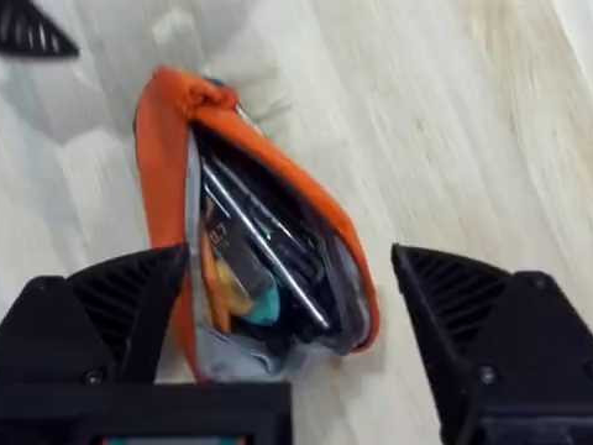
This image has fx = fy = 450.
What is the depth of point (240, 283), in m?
0.31
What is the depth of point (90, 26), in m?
0.35
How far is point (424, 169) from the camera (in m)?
0.38
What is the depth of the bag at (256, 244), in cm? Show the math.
Actual span: about 20.5 cm
Edges: (214, 82), (290, 370)
Span in pixels = sqrt((290 - 214)^2 + (370 - 82)^2) = 298 px
Depth = focal length * actual span / span in pixels = 450 * 20.5 / 298 = 31.0 cm
